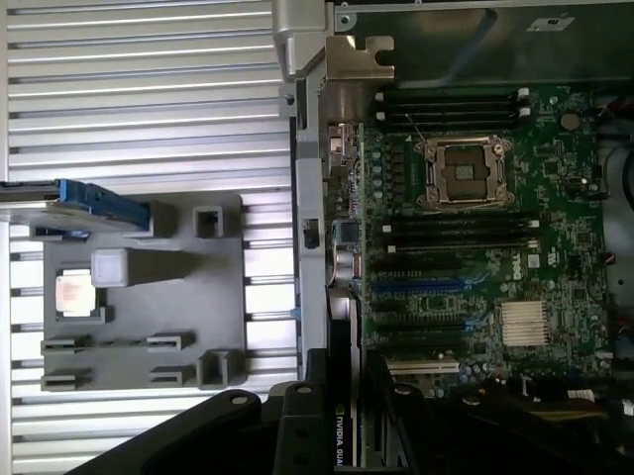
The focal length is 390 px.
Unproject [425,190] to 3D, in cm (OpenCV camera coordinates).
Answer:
(11.1, -5.3, 40.2)

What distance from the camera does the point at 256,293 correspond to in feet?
1.40

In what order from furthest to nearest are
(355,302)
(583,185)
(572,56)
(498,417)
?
(583,185), (572,56), (355,302), (498,417)

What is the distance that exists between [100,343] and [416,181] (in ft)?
1.23

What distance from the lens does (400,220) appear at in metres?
0.40

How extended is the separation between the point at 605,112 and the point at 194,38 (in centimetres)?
45.0

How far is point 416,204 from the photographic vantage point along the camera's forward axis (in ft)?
1.32

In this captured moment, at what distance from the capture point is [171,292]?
1.380 feet

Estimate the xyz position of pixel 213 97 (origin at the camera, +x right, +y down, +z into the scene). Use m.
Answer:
(-0.116, -0.161, 0.435)

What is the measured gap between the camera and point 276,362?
1.384 ft

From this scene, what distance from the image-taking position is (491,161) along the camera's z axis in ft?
1.31

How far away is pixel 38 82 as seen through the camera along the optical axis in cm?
44.1

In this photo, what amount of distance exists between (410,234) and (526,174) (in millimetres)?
138

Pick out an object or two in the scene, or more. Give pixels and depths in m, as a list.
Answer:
- green motherboard (555, 258): 0.402 m
- empty square metal processor socket (466, 169): 0.403 m

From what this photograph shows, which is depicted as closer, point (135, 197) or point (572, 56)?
point (572, 56)

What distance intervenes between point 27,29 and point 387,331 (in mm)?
526

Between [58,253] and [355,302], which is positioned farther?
[58,253]

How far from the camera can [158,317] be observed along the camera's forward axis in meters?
0.42
